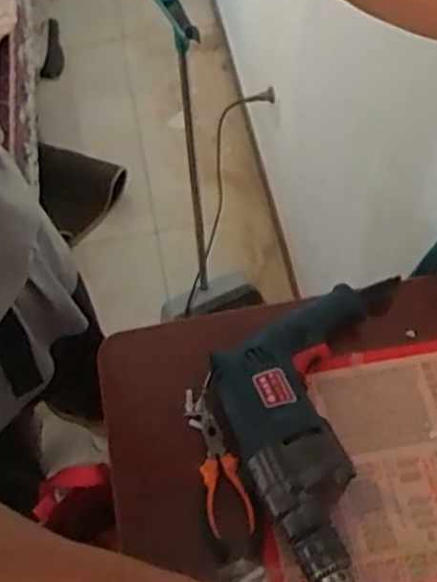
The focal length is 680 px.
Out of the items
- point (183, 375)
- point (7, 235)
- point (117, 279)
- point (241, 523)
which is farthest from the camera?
point (117, 279)

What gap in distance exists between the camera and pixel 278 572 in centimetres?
58.2

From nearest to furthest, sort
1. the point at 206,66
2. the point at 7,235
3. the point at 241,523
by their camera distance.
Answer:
1. the point at 7,235
2. the point at 241,523
3. the point at 206,66

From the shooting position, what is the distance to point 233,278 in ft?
5.669

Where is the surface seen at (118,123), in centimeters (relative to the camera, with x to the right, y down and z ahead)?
(-29.4, -48.9, 202.7)

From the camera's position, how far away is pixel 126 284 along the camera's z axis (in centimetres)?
173.4

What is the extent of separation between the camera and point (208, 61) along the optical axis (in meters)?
2.109

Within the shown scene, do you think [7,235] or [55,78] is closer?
[7,235]

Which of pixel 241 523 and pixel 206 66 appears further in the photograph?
pixel 206 66

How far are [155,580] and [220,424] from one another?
0.566ft

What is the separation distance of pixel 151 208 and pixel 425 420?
4.260 feet

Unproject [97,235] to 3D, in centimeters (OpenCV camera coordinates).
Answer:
(-32.6, -14.5, 182.8)

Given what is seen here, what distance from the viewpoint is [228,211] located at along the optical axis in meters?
1.846

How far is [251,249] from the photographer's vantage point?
177.1 centimetres

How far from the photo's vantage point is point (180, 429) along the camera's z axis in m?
0.678

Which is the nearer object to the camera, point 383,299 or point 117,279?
point 383,299

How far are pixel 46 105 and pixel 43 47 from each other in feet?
0.831

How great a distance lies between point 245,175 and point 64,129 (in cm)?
56.5

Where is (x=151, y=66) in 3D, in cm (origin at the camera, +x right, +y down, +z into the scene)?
(-20.5, -68.3, 213.2)

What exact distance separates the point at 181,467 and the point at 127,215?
4.162 feet

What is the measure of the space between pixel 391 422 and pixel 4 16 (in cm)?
139.0

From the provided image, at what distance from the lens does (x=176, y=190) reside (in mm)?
1876

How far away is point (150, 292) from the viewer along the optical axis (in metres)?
1.709
